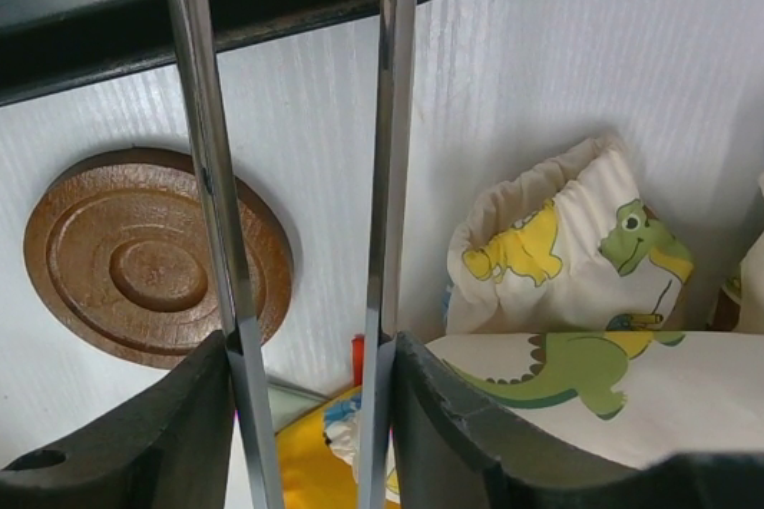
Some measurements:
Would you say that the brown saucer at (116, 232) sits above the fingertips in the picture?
Yes.
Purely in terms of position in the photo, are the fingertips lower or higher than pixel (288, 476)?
Higher.
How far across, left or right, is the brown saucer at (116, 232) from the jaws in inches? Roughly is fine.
Left 3 in.
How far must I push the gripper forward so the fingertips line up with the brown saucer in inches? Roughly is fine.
3 in.
